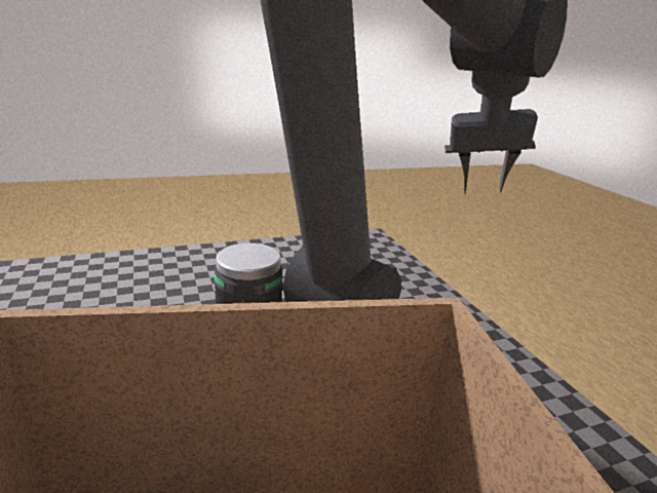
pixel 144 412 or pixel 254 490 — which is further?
pixel 254 490

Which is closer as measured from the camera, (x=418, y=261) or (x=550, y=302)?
(x=418, y=261)

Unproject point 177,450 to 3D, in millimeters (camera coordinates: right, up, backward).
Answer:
(-110, -148, -335)

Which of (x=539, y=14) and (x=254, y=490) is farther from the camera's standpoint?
(x=539, y=14)

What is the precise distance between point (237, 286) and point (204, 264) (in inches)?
11.89

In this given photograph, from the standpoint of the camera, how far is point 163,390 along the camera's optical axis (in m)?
0.312

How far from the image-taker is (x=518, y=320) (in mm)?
2431

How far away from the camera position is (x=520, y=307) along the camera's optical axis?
2560 mm

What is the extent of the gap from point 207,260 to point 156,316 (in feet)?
1.861

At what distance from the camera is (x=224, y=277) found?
55.7 centimetres

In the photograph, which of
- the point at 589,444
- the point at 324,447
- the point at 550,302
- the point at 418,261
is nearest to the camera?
the point at 324,447

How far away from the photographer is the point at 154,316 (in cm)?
28.7

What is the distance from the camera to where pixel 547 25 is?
52.7cm

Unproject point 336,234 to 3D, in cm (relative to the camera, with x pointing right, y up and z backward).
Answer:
(0.8, 1.2, -46.7)

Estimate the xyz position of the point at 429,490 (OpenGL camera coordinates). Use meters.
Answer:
(0.079, -0.191, -0.362)

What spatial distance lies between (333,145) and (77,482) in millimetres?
330

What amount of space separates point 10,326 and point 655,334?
286.9 cm

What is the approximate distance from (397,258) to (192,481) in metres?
0.622

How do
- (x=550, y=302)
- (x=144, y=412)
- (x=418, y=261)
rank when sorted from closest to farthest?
1. (x=144, y=412)
2. (x=418, y=261)
3. (x=550, y=302)

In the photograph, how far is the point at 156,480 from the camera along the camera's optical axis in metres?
0.344

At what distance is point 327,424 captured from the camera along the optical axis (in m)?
0.348

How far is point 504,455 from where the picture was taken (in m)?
0.255

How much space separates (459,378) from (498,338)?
401mm
